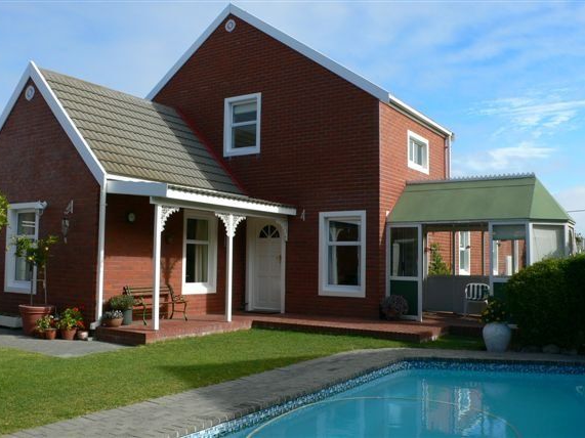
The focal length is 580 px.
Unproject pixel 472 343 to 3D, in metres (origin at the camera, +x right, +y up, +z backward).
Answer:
(3.64, -2.51, -11.82)

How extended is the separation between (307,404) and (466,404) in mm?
2376

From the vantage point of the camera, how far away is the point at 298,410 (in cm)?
713

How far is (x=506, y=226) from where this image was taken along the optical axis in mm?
13092

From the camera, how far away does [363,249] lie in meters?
14.2

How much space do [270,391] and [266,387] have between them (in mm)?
253

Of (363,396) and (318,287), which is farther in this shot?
(318,287)

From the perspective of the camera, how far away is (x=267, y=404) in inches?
262

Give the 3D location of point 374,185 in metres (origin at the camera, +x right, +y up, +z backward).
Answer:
(1.98, 0.81, -14.11)

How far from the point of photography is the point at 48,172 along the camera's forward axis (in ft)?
41.7

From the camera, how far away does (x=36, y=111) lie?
13.1m

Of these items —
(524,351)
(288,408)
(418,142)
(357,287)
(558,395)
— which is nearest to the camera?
(288,408)

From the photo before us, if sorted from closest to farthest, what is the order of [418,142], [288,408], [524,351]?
[288,408] → [524,351] → [418,142]

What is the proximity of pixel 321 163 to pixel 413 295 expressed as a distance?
403 cm

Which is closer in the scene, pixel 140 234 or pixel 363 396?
pixel 363 396

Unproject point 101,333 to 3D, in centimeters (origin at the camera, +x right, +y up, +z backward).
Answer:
(-374, -224, -1135)

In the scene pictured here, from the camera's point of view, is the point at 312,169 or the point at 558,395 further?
the point at 312,169

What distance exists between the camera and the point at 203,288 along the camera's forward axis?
14606 mm

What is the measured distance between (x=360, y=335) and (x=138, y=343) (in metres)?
4.49

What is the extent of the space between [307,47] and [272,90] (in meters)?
1.52

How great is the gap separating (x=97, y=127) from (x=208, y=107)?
15.1 ft

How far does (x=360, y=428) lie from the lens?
6.97m

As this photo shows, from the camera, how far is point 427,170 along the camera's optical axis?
1751cm
